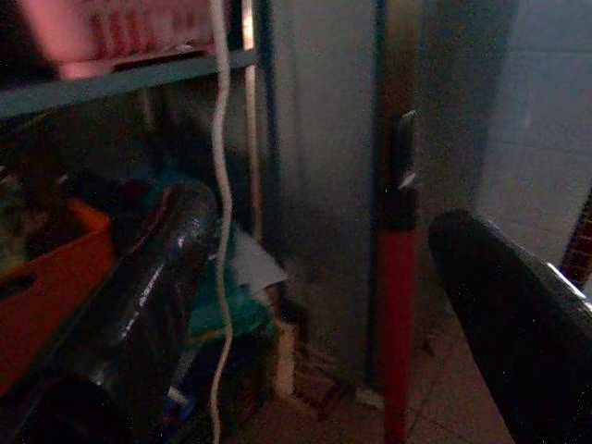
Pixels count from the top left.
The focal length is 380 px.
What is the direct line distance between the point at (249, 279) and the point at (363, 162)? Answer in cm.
about 26.9 cm
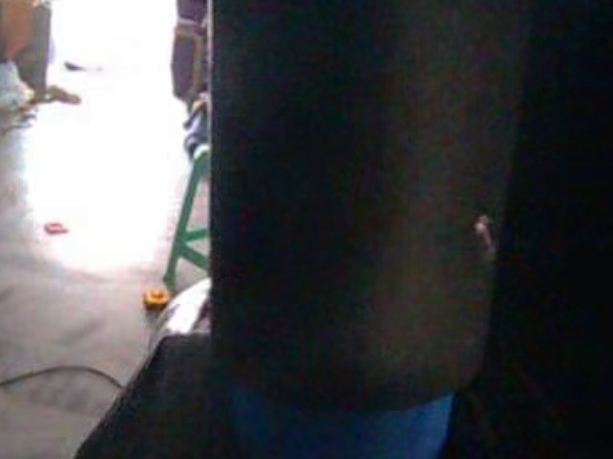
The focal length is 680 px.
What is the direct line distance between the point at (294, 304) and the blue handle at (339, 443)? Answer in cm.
about 1.3 cm
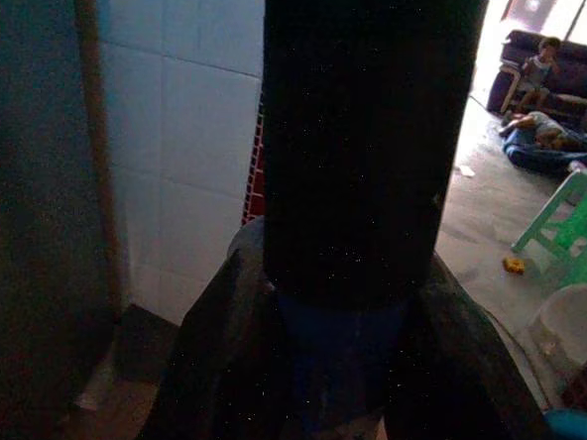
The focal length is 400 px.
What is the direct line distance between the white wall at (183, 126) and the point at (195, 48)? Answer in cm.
about 13.1 cm
